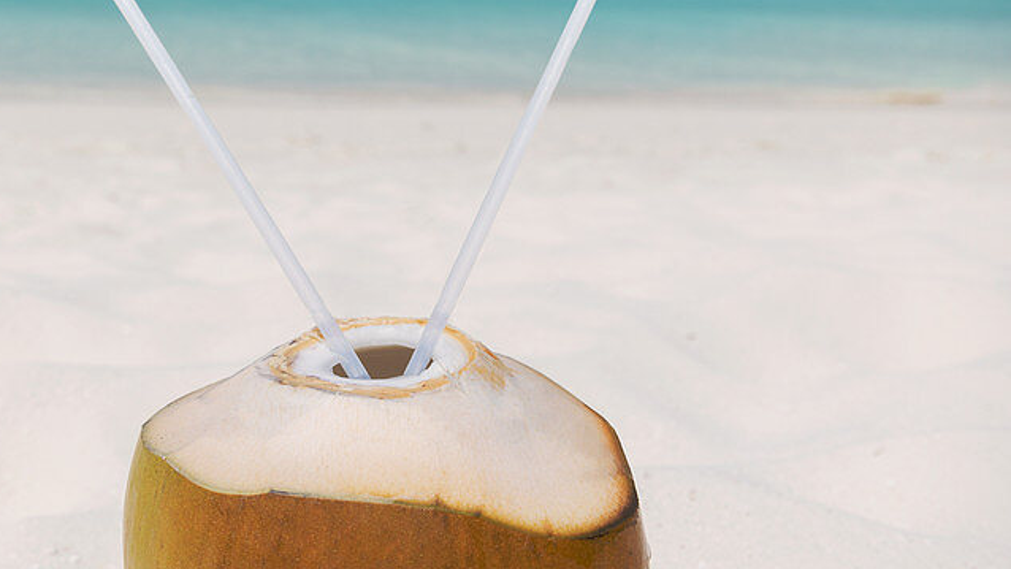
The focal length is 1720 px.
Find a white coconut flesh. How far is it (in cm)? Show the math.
Location: (401, 435)
Edge pixels: (157, 414), (621, 455)
Span in the image = sqrt((621 - 157)**2 + (455 - 414)**2) = 466 px
True span ~ 14.4 cm
Depth = focal length * true span / span in the image = 1720 * 14.4 / 466 = 53.2 cm
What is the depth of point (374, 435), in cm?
51.5
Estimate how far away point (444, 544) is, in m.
0.50
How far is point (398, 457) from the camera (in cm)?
51.1
